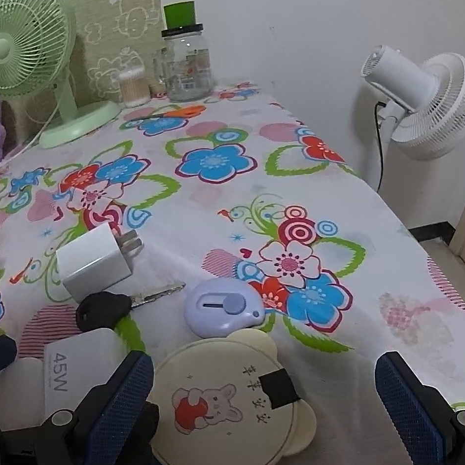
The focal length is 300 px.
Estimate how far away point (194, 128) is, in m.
0.36
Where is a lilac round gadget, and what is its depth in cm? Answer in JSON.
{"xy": [220, 307], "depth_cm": 16.1}
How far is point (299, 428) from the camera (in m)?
0.12
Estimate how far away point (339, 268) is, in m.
0.19
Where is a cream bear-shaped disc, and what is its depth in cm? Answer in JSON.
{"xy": [220, 434], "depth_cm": 11.7}
